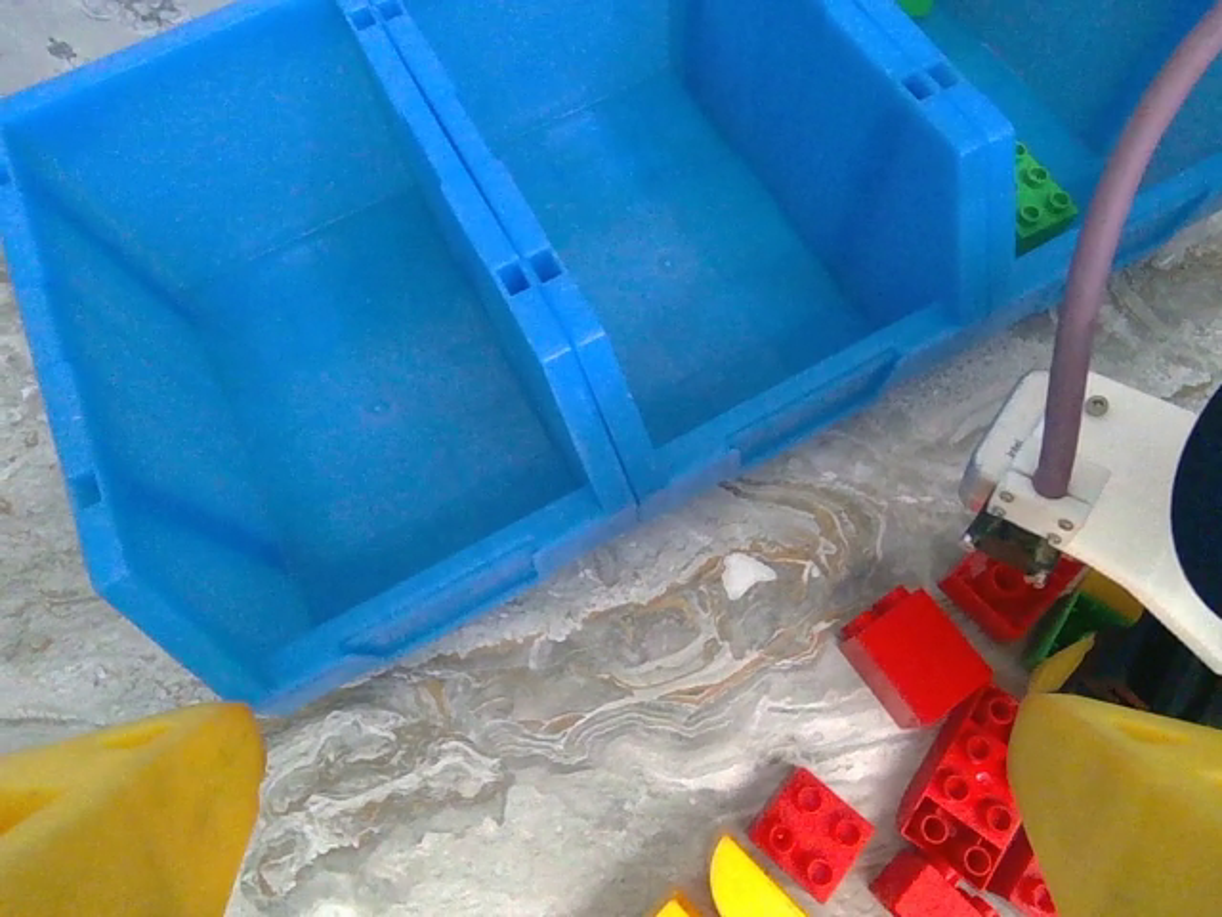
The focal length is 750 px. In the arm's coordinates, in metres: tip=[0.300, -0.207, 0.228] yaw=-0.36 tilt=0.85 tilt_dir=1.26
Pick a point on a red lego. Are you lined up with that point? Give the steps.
Red lego: pixel (808, 830)
Where the gripper would land, going straight down: (657, 769)
Error right in the image ≈ 0.052 m
Error up in the image ≈ -0.020 m
Image right, in the arm's axes = (cos(yaw), sin(yaw)) = (cos(-0.36), sin(-0.36)) = (0.936, -0.352)
Image up, in the arm's axes = (-sin(yaw), cos(yaw)) = (0.352, 0.936)
Move = error right · image right + error up · image up = 0.052 · (0.936, -0.352) + (-0.020) · (0.352, 0.936) = (0.042, -0.037) m
Goal = tip + move = (0.300, -0.207) + (0.042, -0.037) = (0.342, -0.244) m
Distance to move = √(0.042² + (-0.037)²) = 0.056 m
Lined up (within 0.02 m)? 0.056 ≥ 0.02, so no
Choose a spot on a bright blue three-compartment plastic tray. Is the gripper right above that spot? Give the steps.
Bright blue three-compartment plastic tray: pixel (409, 295)
Where the gripper would land, going straight down: (657, 769)
Error right in the image ≈ -0.117 m
Error up in the image ≈ 0.211 m
Image right, in the arm's axes = (cos(yaw), sin(yaw)) = (cos(-0.36), sin(-0.36)) = (0.936, -0.352)
Image up, in the arm's axes = (-sin(yaw), cos(yaw)) = (0.352, 0.936)
Move = error right · image right + error up · image up = -0.117 · (0.936, -0.352) + 0.211 · (0.352, 0.936) = (-0.035, 0.239) m
Goal = tip + move = (0.300, -0.207) + (-0.035, 0.239) = (0.265, 0.032) m
Distance to move = √((-0.035)² + 0.239²) = 0.242 m
Lined up (within 0.02 m)? 0.242 ≥ 0.02, so no
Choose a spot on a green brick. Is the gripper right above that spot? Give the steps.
Green brick: pixel (1045, 205)
Where the gripper would land, going straight down: (657, 769)
Error right in the image ≈ 0.180 m
Error up in the image ≈ 0.237 m
Image right, in the arm's axes = (cos(yaw), sin(yaw)) = (cos(-0.36), sin(-0.36)) = (0.936, -0.352)
Image up, in the arm's axes = (-sin(yaw), cos(yaw)) = (0.352, 0.936)
Move = error right · image right + error up · image up = 0.180 · (0.936, -0.352) + 0.237 · (0.352, 0.936) = (0.252, 0.158) m
Goal = tip + move = (0.300, -0.207) + (0.252, 0.158) = (0.552, -0.049) m
Distance to move = √(0.252² + 0.158²) = 0.297 m
Lined up (within 0.02 m)? 0.297 ≥ 0.02, so no
